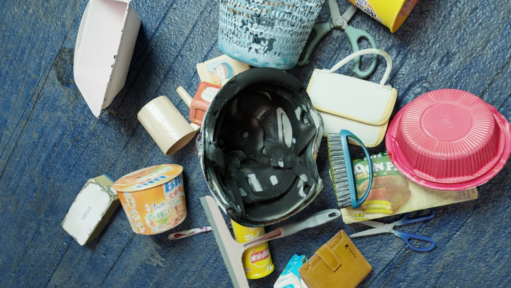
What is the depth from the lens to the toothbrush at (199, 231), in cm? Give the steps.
Edges: (167, 237), (231, 224)
Actual size across the view ≈ 14.9 cm
Size in the image = √((231 - 167)² + (237 - 224)²) = 65 px
Focal length ≈ 370 px
Distance = focal length × actual size / size in the image = 370 × 14.9 / 65 = 84.8 cm
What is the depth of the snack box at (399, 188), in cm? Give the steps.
Edges: (341, 214), (477, 188)
Actual size across the view ≈ 26.0 cm
Size in the image = √((477 - 341)² + (214 - 188)²) = 138 px
Distance = focal length × actual size / size in the image = 370 × 26.0 / 138 = 69.7 cm
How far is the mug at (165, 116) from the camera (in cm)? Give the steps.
Edges: (153, 98), (187, 143)
Actual size across the view ≈ 12.2 cm
Size in the image = √((187 - 153)² + (143 - 98)²) = 56 px
Distance = focal length × actual size / size in the image = 370 × 12.2 / 56 = 80.6 cm
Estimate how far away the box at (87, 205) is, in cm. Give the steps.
Edges: (112, 180), (72, 237)
Actual size across the view ≈ 17.2 cm
Size in the image = √((112 - 72)² + (237 - 180)²) = 70 px
Distance = focal length × actual size / size in the image = 370 × 17.2 / 70 = 90.9 cm
